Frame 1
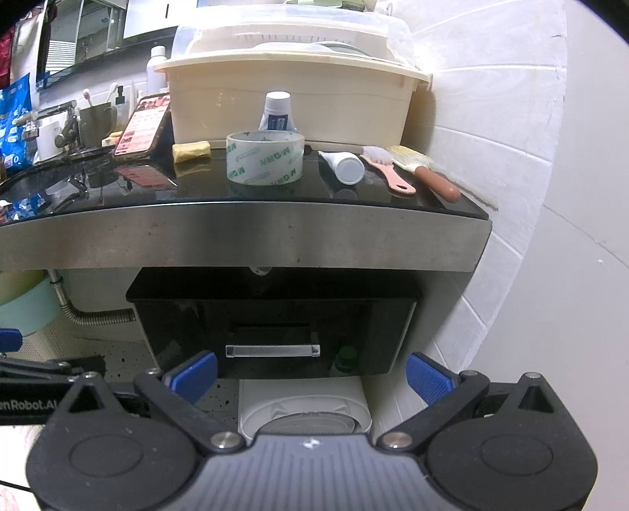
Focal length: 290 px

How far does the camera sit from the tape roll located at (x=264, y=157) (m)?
0.252
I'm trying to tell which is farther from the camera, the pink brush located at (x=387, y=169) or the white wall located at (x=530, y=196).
pink brush
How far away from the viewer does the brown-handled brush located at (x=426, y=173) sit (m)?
0.315
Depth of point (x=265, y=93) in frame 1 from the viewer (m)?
0.353
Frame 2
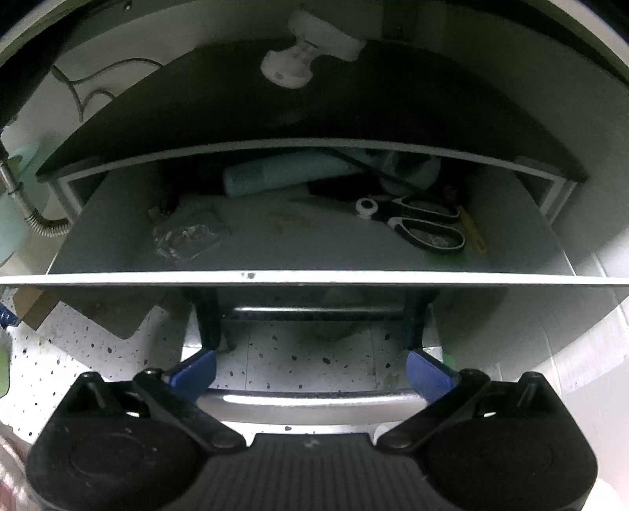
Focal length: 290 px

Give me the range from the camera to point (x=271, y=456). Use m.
0.051
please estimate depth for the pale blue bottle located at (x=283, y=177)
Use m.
0.310
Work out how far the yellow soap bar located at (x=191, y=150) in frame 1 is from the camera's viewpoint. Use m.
0.336
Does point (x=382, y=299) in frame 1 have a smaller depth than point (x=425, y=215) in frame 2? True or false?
false
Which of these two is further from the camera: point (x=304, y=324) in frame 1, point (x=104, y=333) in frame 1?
point (x=104, y=333) in frame 1
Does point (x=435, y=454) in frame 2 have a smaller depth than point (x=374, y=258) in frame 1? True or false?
true
